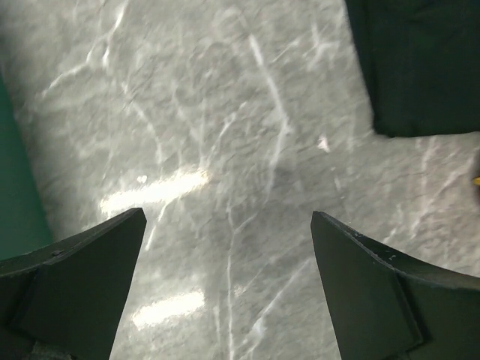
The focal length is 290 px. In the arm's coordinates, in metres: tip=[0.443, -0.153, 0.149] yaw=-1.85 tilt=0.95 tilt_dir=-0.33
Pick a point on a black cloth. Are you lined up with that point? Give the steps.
Black cloth: at (417, 46)
Going straight down, the gripper lands at: (224, 209)
Gap right in the picture ≈ 0.174 m
Gap up in the picture ≈ 0.151 m
Picture right, in the arm's axes = (cos(yaw), sin(yaw)) = (cos(-1.85), sin(-1.85)) = (-0.276, -0.961)
Picture up, in the arm's axes = (-sin(yaw), cos(yaw)) = (0.961, -0.276)
Move = gap right * picture right + gap up * picture up = 0.174 * (-0.276, -0.961) + 0.151 * (0.961, -0.276) = (0.097, -0.209) m
Target = tip + move = (0.443, -0.153) + (0.097, -0.209) = (0.540, -0.362) m
Distance to move = sqrt(0.097^2 + (-0.209)^2) = 0.230 m
Lined up (within 0.02 m)? 0.230 >= 0.02, so no
